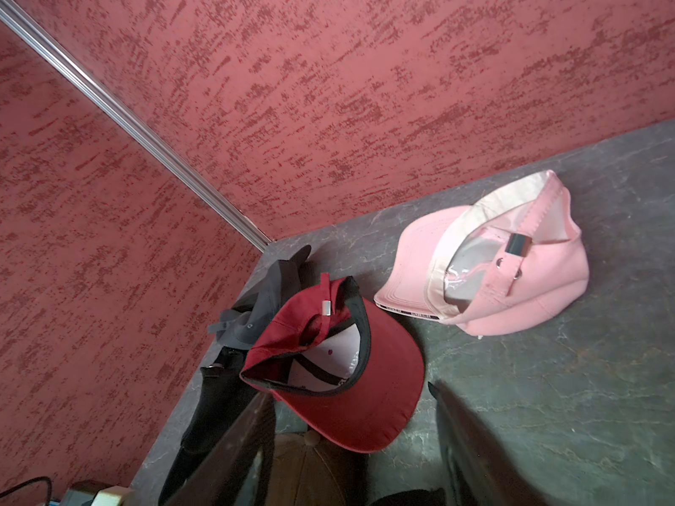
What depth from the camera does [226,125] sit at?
2.071ft

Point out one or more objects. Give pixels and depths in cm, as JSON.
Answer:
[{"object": "red cap", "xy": [347, 386], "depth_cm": 36.6}, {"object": "pink cap", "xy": [524, 285], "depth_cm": 25.6}]

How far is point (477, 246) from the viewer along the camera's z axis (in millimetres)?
394

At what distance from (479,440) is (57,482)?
85.6cm

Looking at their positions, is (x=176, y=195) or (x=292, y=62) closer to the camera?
(x=292, y=62)

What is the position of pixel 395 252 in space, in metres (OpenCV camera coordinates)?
(0.107, -0.001, 0.515)

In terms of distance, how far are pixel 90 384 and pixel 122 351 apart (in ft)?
0.248

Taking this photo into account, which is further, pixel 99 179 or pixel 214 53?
pixel 99 179

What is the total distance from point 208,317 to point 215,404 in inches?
17.85

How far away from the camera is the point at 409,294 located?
1.352 feet

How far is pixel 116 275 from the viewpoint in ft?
2.254

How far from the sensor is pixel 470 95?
1.311ft

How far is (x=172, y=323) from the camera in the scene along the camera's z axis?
2.495 feet

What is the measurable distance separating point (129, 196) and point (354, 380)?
698 millimetres

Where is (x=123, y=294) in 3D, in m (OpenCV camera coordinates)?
(-0.496, 0.089, 0.693)

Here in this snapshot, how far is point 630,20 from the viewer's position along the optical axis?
0.285 m

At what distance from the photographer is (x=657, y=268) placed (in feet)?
0.856

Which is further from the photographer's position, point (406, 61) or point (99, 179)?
point (99, 179)
